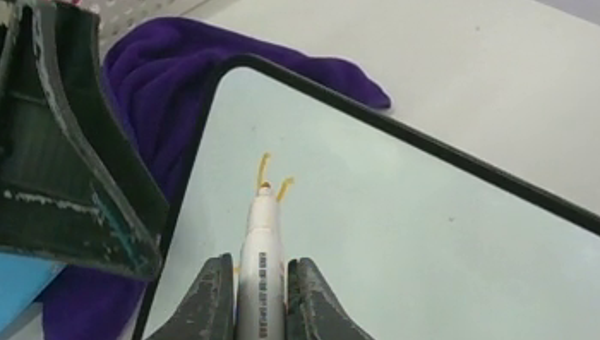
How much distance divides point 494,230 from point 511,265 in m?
0.01

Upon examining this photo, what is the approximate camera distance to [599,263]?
0.808 ft

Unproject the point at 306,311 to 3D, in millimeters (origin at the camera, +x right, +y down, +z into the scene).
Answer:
(1, 21, 110)

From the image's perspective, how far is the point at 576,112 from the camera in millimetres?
573

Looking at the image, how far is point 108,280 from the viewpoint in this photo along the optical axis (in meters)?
0.43

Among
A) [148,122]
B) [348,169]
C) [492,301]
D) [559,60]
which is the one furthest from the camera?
[559,60]

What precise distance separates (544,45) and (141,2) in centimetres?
33.9

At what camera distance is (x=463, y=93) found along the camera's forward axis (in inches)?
23.22

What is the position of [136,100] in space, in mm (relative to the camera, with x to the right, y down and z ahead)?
(-117, -50, 527)

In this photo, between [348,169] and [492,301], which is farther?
[348,169]

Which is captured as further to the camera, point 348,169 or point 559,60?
point 559,60

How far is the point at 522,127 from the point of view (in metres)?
0.56

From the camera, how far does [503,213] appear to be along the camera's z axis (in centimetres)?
26.2

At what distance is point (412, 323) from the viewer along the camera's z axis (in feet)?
0.93

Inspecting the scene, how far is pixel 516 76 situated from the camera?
0.60 metres

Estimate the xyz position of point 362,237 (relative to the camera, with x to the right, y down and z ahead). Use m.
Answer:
(0.024, 0.027, 0.293)

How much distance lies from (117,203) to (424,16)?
43.4 cm

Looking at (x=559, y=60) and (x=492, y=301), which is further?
(x=559, y=60)

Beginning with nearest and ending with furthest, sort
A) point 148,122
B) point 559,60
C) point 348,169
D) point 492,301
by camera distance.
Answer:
point 492,301
point 348,169
point 148,122
point 559,60

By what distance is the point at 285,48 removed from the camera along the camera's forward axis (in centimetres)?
61.4

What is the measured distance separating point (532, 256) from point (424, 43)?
1.314 ft

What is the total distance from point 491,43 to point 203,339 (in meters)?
0.58

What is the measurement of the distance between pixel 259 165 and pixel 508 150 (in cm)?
28.6
